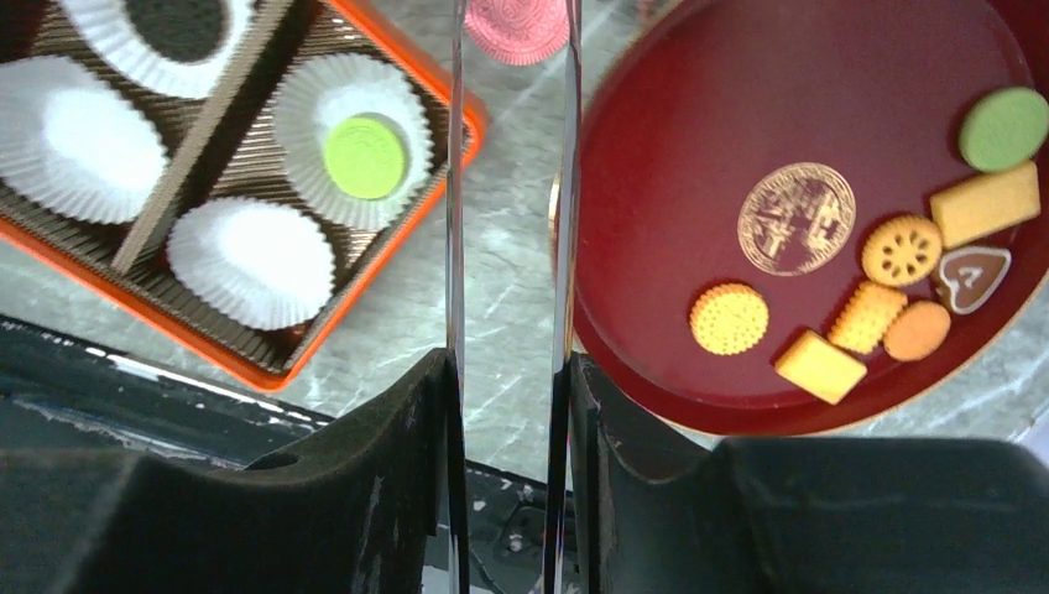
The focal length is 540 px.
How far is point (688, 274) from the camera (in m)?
0.341
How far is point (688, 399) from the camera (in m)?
0.383
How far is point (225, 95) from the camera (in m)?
0.250
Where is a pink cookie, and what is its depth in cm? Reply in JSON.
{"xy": [517, 25], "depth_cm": 20.8}
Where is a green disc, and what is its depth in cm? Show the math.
Location: (1002, 128)
Edge pixels: (1003, 89), (1003, 171)
Size in the image = 171 - 89 = 82 px
Physical size ≈ 4.6 cm
Depth = focal length · physical size / size in the image = 540 · 4.6 / 82 = 30.3 cm
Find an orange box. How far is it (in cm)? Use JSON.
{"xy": [422, 60], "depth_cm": 25.3}
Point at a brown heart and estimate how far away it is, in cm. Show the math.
Location: (972, 276)
Edge pixels: (938, 280), (1001, 280)
Size in the image = 1001 - 938 = 63 px
Physical size ≈ 4.1 cm
Depth = focal length · physical size / size in the image = 540 · 4.1 / 63 = 35.1 cm
